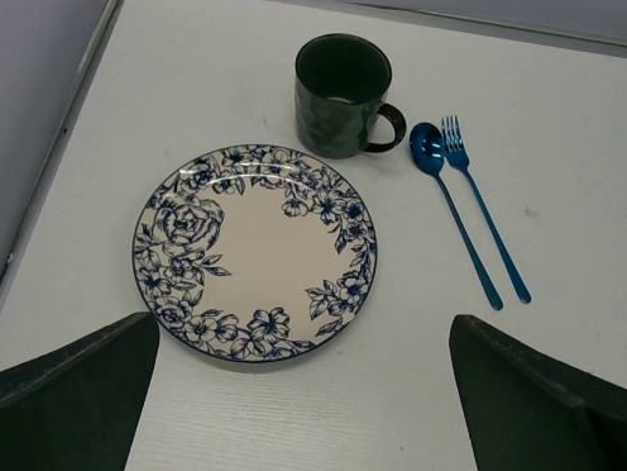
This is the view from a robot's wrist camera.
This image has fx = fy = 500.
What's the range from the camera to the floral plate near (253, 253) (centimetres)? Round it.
It's 46 cm away.
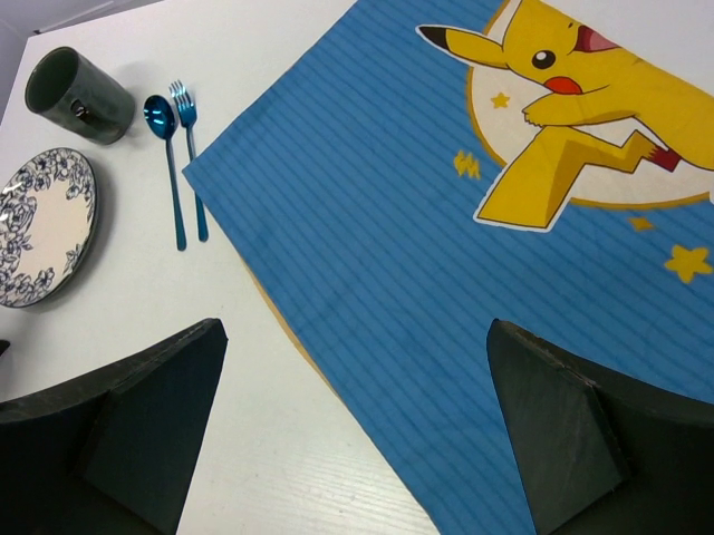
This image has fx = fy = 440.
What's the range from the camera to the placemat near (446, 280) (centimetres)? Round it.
It's 36 cm away.
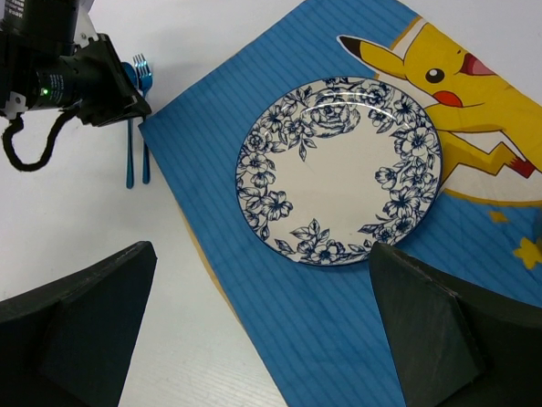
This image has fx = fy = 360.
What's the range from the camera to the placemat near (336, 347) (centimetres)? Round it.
It's 34 cm away.
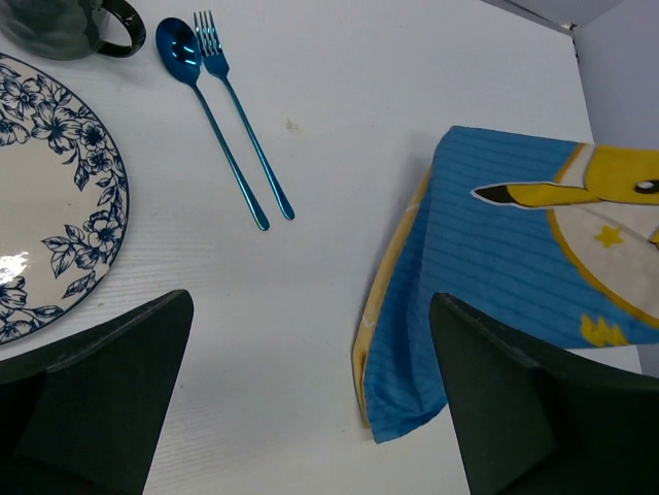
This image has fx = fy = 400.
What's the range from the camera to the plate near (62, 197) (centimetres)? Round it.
It's 31 cm away.
